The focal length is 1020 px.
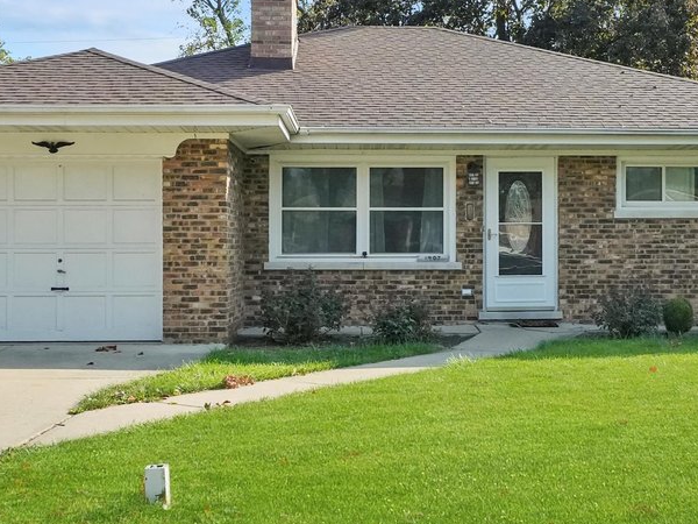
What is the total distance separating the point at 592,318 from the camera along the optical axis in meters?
14.2

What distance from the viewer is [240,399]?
8.91m

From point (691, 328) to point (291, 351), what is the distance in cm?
537

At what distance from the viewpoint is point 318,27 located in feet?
97.1

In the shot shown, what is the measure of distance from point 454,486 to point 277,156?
354 inches

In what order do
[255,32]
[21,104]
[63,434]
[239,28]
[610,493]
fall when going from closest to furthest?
[610,493], [63,434], [21,104], [255,32], [239,28]

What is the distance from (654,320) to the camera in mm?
13195

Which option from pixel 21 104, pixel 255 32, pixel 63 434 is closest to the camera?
pixel 63 434

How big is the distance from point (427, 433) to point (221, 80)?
1035 cm

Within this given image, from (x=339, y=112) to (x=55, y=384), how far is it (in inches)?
236

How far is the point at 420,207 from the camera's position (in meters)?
14.5

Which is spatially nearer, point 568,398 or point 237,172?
point 568,398

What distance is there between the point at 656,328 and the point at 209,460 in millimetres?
8365

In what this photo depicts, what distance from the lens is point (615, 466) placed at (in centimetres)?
629

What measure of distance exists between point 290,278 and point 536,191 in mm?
3720

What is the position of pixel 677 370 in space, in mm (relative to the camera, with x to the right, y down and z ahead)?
(3266, 1075, 9975)

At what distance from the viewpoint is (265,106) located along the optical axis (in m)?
12.0

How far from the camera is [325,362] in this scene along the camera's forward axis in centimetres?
1104

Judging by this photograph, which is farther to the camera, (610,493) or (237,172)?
(237,172)

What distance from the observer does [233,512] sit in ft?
18.2

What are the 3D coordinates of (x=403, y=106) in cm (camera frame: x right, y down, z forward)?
(79, -222, 1450)

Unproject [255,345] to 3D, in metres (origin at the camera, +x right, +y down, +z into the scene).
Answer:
(-1.17, 1.05, 13.04)

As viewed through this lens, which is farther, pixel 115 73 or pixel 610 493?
pixel 115 73
